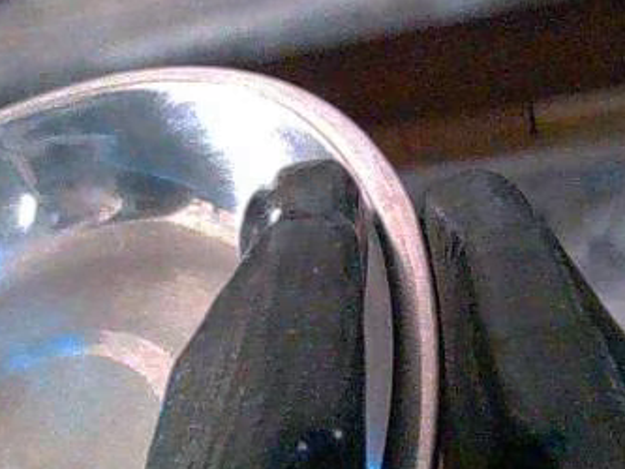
The extra depth of pixel x=34, y=231 over pixel x=179, y=426 is 127 mm.
In the comparison between pixel x=485, y=400 and pixel x=96, y=151, the closer to the camera is pixel x=485, y=400.
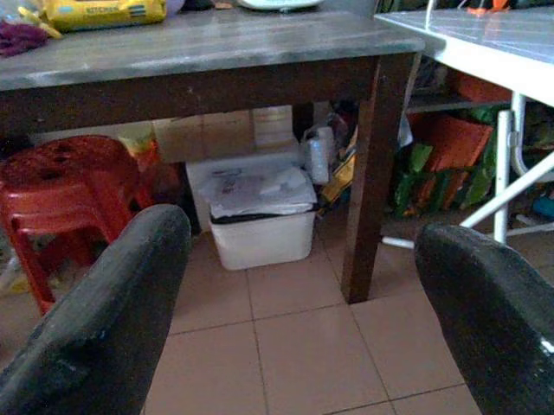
The extra depth of pixel x=298, y=351 over pixel x=47, y=41 is 201 mm.
In the comparison between pixel x=100, y=173 and pixel x=285, y=235, the closer to the camera is pixel x=100, y=173.
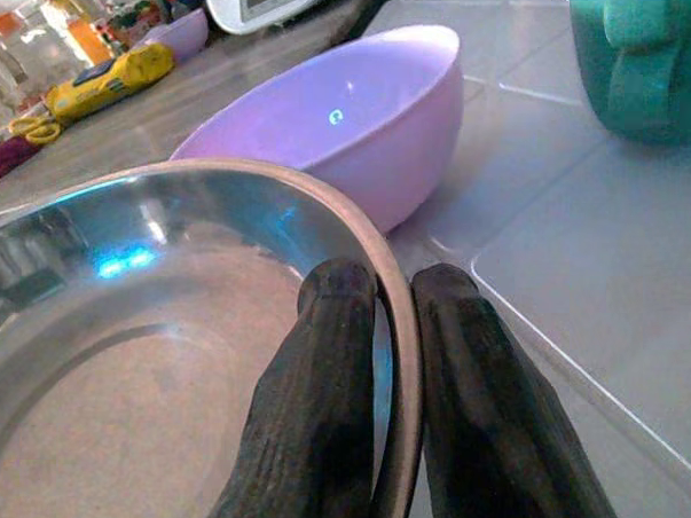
In the comparison between pixel x=186, y=479 and pixel x=517, y=350, the closer to the camera is pixel x=517, y=350.
